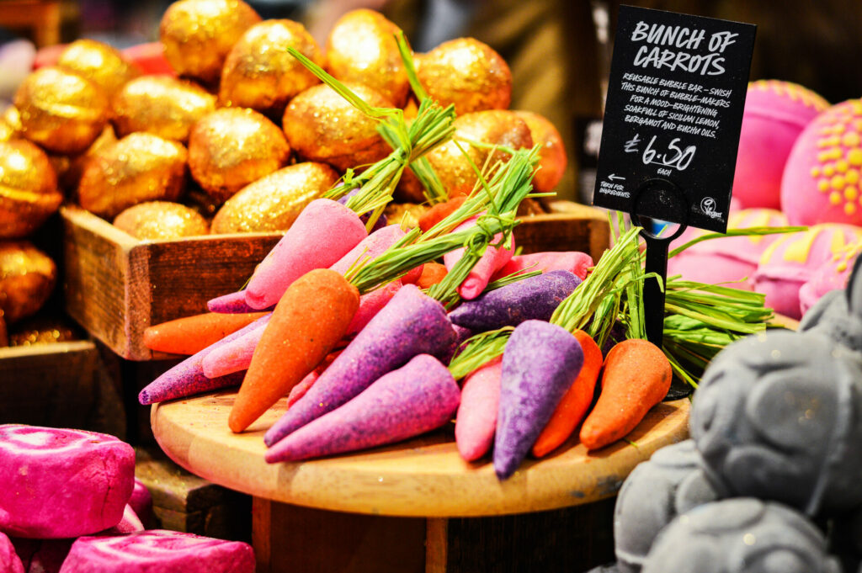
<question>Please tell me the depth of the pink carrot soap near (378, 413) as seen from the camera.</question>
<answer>601mm</answer>
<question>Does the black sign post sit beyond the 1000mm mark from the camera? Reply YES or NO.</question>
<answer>NO</answer>
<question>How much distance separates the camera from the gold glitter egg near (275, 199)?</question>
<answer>808mm</answer>
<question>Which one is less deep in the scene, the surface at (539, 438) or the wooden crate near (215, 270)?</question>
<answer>The surface at (539, 438)</answer>
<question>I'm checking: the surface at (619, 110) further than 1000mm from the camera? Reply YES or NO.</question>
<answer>NO</answer>
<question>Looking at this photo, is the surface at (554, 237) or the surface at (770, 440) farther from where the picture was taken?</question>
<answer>The surface at (554, 237)</answer>
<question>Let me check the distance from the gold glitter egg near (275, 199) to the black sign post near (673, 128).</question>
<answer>262mm</answer>
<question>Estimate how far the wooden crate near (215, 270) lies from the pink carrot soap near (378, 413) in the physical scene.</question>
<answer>219mm</answer>
